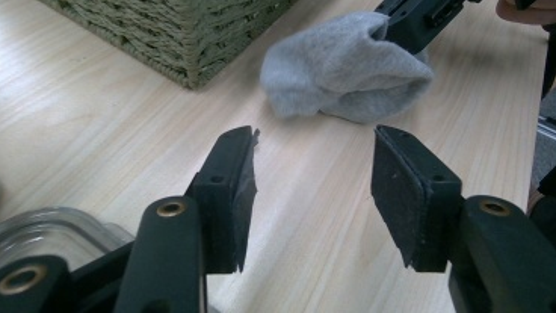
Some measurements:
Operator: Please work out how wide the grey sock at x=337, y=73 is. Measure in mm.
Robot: 73 mm
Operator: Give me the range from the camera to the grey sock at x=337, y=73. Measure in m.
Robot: 0.161 m
